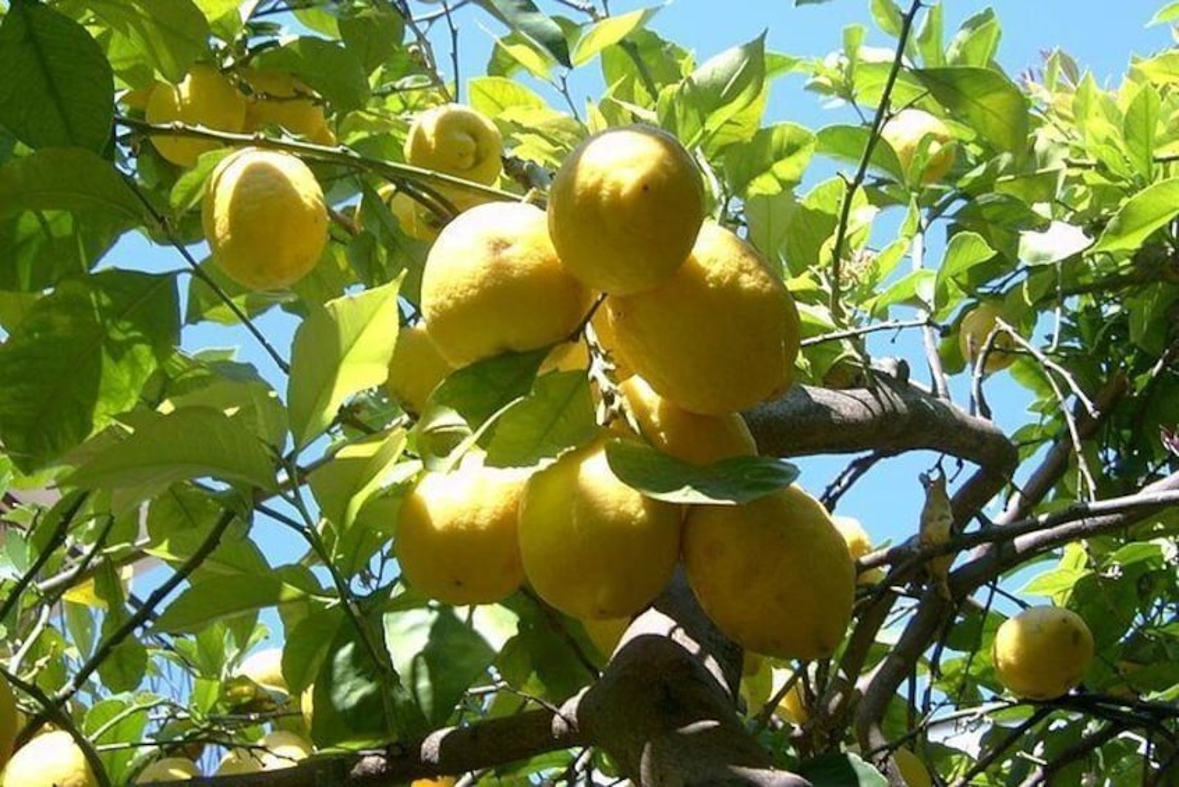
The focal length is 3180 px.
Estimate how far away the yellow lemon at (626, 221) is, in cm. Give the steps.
Opposite edges: (628, 126), (628, 295)
True span ~ 6.9 cm
Span in the image = 295 - 126 = 169 px
Distance from the camera = focal length * true span / span in the image = 3180 * 6.9 / 169 = 129.8 cm
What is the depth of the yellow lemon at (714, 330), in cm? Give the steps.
Opposite edges: (681, 265), (783, 392)
True span ~ 6.8 cm
Span in the image = sqrt((783 - 681)**2 + (392 - 265)**2) = 163 px
Distance from the camera = focal length * true span / span in the image = 3180 * 6.8 / 163 = 132.7 cm
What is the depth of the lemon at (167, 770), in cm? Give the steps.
Opposite edges: (136, 778), (199, 772)
True span ~ 3.6 cm
Span in the image = sqrt((199 - 136)**2 + (778 - 772)**2) = 63 px
Distance from the camera = focal length * true span / span in the image = 3180 * 3.6 / 63 = 181.7 cm
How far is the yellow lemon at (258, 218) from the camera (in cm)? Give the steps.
Opposite edges: (264, 148), (264, 291)
True span ~ 6.9 cm
Span in the image = 291 - 148 = 143 px
Distance from the camera = focal length * true span / span in the image = 3180 * 6.9 / 143 = 153.4 cm
